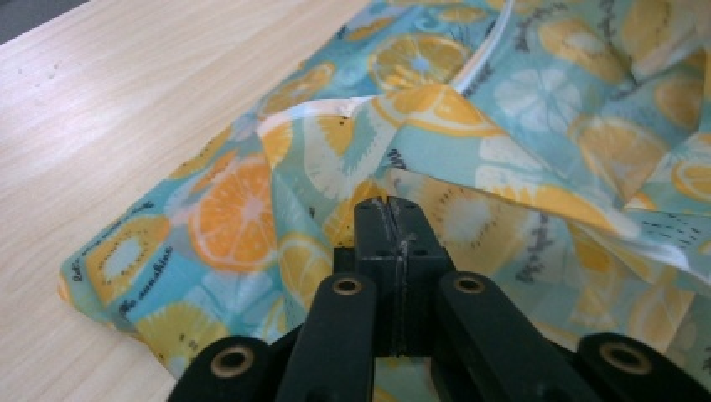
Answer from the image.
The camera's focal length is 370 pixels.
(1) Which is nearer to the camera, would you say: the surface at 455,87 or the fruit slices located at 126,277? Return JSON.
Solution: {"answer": "fruit slices located at 126,277"}
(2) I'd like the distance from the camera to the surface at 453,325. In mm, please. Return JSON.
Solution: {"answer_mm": 64}
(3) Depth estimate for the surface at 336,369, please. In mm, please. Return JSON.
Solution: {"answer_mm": 51}
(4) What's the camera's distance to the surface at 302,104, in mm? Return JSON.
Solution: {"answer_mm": 163}
